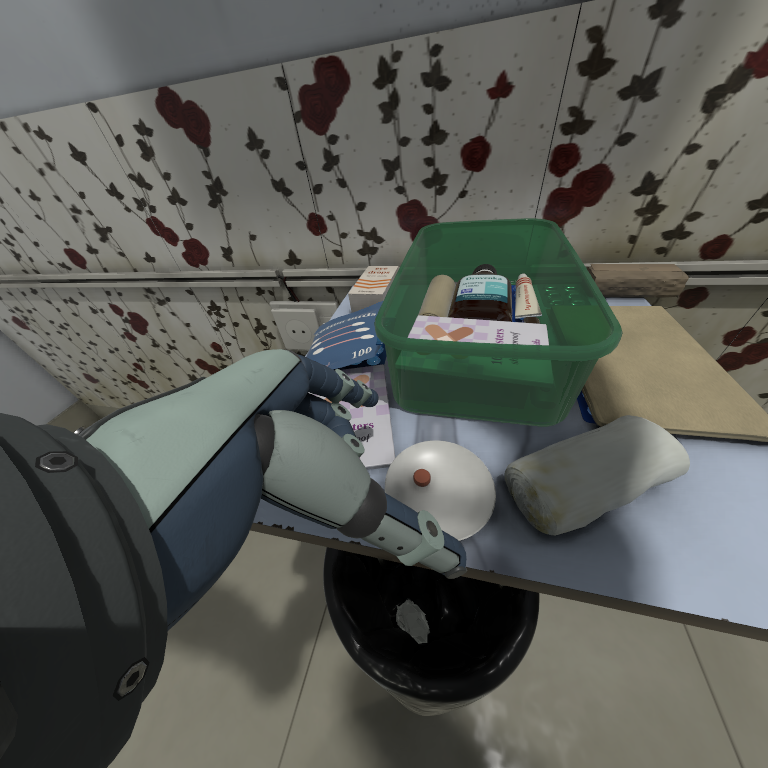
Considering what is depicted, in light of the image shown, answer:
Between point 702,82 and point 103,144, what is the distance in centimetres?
68.9

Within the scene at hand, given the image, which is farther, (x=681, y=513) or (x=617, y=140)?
(x=617, y=140)

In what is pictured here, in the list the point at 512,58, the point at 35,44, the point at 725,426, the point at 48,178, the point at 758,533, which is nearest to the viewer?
the point at 758,533

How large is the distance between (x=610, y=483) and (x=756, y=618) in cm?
7.5

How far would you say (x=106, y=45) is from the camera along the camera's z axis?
339mm

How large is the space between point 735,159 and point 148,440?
508 mm

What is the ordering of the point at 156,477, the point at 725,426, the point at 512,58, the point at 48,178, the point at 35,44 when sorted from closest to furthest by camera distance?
the point at 156,477 → the point at 725,426 → the point at 512,58 → the point at 35,44 → the point at 48,178

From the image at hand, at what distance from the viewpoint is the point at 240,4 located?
29.4cm

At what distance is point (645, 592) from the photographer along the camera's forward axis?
0.468ft

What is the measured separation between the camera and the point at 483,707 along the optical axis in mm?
439

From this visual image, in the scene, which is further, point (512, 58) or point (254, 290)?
point (254, 290)

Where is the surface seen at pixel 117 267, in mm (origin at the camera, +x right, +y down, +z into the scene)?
(-497, -217, 547)

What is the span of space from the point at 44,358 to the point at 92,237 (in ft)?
1.878

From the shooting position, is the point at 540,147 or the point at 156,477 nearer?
the point at 156,477

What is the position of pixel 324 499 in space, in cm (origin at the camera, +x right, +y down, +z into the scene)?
(-1.6, 3.1, 8.0)

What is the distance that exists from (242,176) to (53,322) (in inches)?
27.15

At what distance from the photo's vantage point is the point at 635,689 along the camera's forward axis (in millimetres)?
437

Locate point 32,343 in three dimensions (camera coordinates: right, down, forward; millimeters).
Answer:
(-942, -108, 786)

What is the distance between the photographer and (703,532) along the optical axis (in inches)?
6.26

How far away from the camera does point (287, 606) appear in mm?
558

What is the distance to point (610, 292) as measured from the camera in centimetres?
33.9

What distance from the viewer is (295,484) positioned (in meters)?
0.076

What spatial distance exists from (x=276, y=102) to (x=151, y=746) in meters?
0.906
